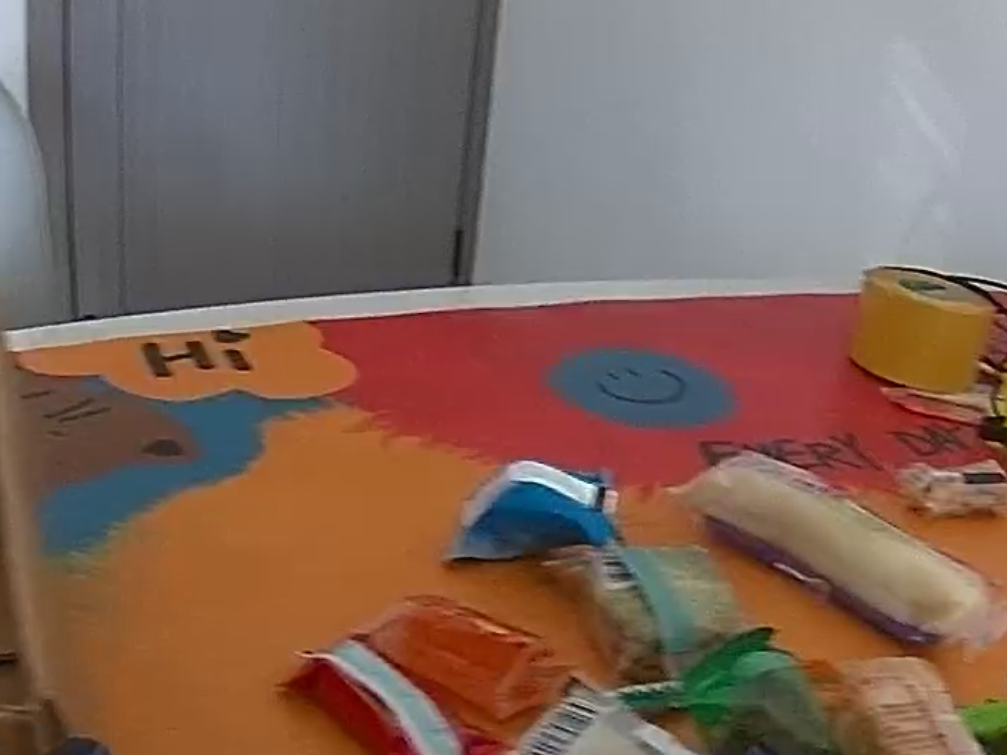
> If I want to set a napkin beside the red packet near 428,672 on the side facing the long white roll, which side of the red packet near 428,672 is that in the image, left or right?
Right.
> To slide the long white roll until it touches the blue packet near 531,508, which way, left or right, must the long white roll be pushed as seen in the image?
Left.
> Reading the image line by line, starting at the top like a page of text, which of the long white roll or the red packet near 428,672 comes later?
The red packet.
